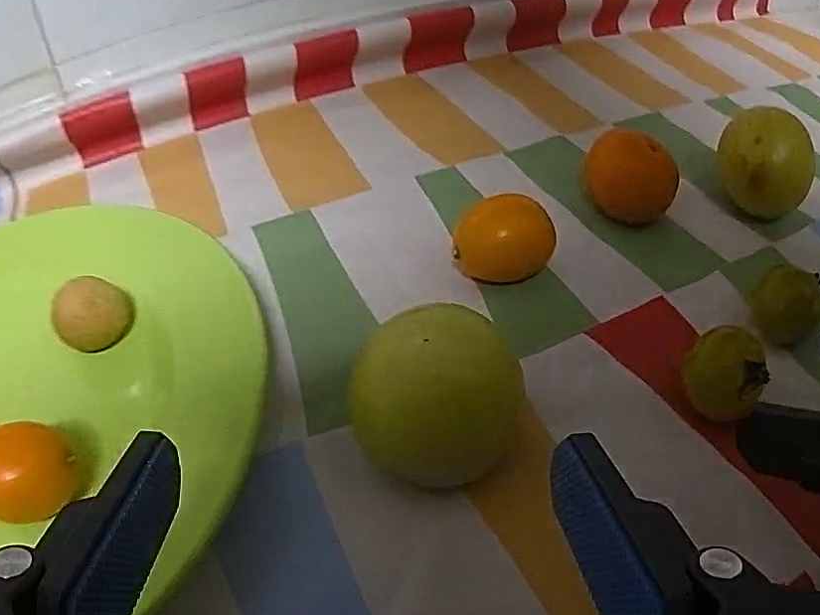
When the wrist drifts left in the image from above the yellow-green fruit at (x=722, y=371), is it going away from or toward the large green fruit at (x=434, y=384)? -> toward
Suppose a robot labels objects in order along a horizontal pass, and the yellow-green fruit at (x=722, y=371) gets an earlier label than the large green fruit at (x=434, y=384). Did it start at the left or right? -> right
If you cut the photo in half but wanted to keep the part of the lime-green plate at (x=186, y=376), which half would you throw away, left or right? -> right
